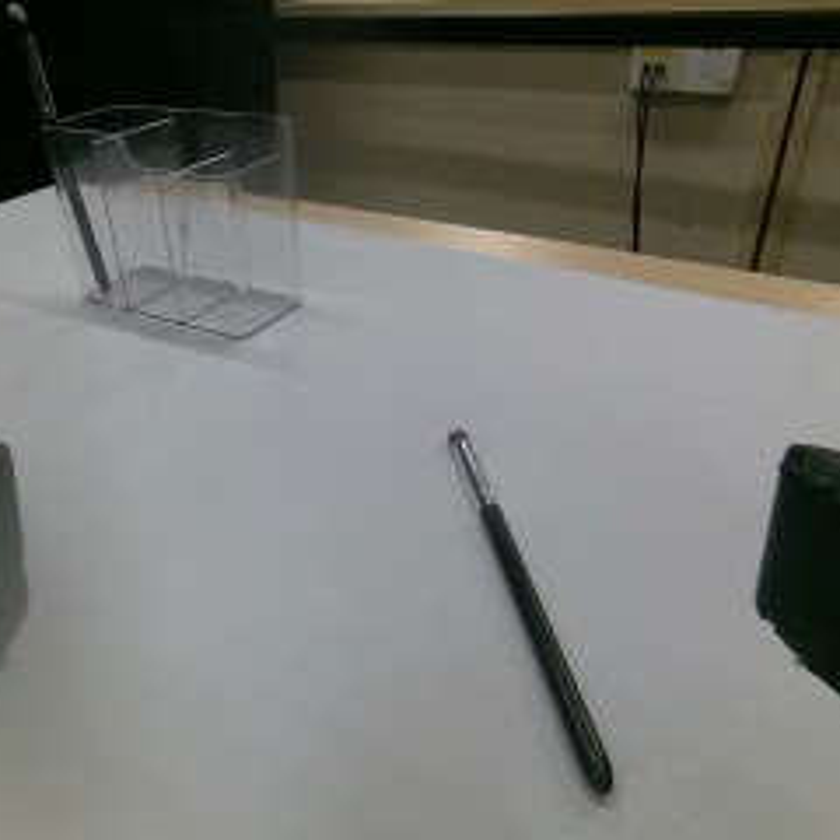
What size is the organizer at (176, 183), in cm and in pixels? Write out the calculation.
Real span ≈ 12.0 cm
Edge pixels: (165, 110), (179, 323)
Span in the image = √((179 − 165)² + (323 − 110)²) = 213 px
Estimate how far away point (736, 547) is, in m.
0.243
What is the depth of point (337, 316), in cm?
41.3
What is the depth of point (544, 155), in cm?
147.9
